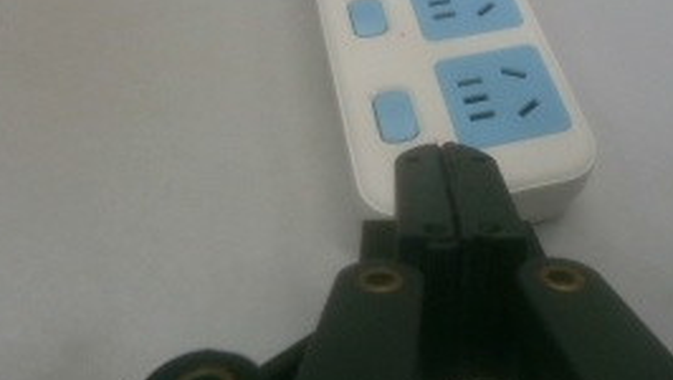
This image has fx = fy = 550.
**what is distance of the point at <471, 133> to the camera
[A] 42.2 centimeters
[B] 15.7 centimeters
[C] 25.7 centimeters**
[B]

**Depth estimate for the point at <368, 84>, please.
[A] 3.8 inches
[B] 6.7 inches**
[B]

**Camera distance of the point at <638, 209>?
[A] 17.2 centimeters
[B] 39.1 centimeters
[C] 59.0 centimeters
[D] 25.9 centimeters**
[A]

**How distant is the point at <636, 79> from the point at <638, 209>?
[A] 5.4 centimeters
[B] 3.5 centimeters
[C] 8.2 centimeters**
[A]

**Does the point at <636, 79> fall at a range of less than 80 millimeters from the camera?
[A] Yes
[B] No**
[B]

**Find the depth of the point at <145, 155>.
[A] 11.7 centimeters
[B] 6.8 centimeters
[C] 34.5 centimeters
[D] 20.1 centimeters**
[D]

